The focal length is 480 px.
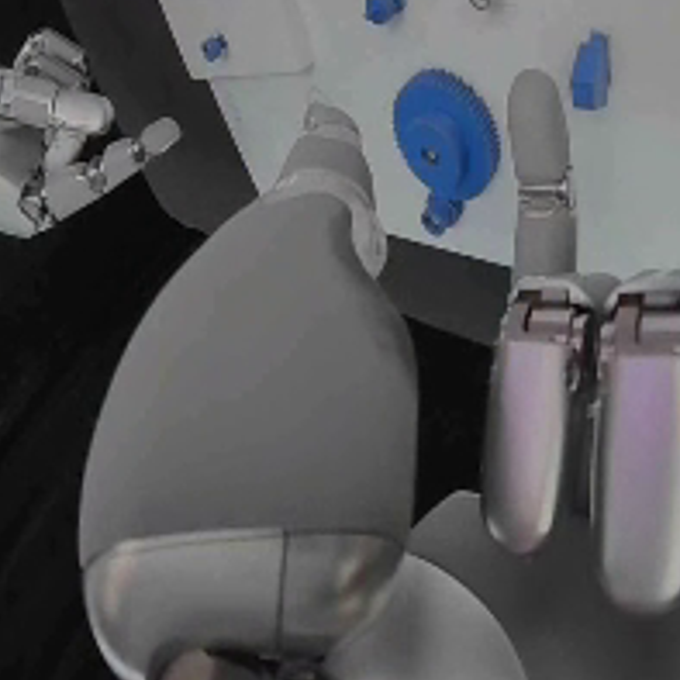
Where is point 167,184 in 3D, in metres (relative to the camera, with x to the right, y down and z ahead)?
(-0.232, -0.153, 0.594)

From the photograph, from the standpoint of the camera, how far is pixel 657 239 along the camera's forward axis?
188mm

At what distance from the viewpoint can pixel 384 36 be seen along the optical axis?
0.713 feet

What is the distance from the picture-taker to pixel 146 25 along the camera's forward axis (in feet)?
1.27

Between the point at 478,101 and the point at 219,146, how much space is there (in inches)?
11.45

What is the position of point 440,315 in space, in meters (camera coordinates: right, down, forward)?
(0.077, -0.015, 0.358)

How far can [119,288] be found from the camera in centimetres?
124.2

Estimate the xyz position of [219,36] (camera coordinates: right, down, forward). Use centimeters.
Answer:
(-8.7, -15.4, 28.2)

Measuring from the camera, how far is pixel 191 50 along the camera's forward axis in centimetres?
31.8

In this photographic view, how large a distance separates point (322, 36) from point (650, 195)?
190 millimetres

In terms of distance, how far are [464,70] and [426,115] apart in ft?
0.08

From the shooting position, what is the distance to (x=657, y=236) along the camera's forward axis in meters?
0.19

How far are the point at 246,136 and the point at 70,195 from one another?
0.492 feet

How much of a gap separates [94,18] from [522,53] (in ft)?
1.66

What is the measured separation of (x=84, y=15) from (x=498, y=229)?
52.7 cm

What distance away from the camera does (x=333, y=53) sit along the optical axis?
0.25 metres

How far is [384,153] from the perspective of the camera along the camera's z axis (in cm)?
27.6

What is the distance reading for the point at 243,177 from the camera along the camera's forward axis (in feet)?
1.41
